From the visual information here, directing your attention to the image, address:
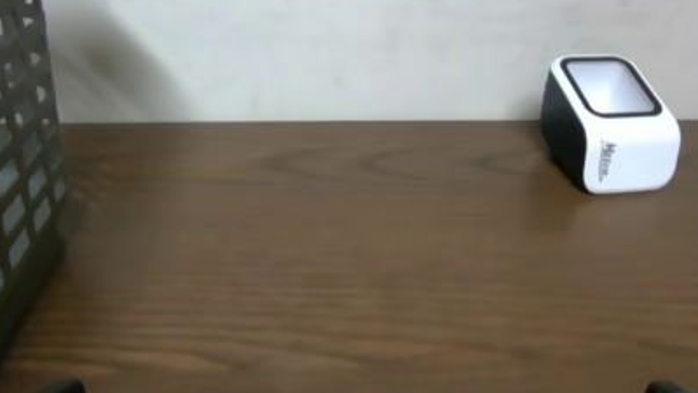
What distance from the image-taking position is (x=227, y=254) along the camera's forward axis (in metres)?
0.411

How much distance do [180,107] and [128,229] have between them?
20.7 cm

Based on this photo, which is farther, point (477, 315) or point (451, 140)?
point (451, 140)

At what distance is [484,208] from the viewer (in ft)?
1.535

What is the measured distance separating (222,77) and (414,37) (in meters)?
0.201

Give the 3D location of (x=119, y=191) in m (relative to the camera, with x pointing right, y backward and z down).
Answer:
(-0.195, -0.488, -0.004)

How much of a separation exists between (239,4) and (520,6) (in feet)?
0.913

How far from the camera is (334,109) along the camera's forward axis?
614 millimetres

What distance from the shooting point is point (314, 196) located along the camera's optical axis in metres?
0.483

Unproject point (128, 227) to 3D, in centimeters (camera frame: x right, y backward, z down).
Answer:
(-17.0, -44.0, 2.4)

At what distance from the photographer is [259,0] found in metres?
0.557

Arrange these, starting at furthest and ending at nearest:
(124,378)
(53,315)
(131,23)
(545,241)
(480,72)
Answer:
1. (480,72)
2. (131,23)
3. (545,241)
4. (53,315)
5. (124,378)

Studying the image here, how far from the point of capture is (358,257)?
1.343 feet

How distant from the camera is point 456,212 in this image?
462 millimetres

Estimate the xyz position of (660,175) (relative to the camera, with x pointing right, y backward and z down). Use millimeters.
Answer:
(269, -482, -18)

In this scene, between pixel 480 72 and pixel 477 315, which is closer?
pixel 477 315

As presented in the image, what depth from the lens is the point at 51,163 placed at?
37.2 centimetres

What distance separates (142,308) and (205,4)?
322mm

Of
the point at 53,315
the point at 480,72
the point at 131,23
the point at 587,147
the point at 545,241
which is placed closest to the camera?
the point at 53,315

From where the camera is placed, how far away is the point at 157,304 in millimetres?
364

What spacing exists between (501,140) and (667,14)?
0.706 ft

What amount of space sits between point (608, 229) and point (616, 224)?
0.014 meters

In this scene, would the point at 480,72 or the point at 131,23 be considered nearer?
the point at 131,23
